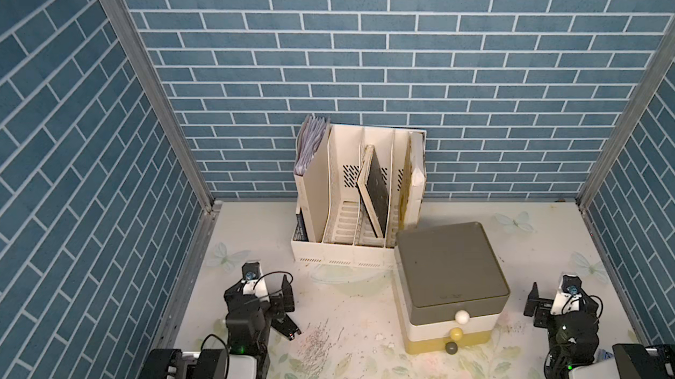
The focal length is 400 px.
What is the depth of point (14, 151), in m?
0.605
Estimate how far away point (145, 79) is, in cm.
93.6
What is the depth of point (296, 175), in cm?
86.2
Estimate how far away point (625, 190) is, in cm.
107.9
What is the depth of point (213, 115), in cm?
103.9
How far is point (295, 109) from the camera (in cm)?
102.8
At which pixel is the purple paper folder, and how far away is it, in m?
(315, 128), 0.975 m
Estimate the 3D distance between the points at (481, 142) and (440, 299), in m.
0.540
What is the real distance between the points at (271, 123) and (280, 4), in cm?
30.5
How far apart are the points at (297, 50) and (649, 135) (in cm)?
88.1
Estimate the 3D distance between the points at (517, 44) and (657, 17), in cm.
29.6
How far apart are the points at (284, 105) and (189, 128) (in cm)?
27.4
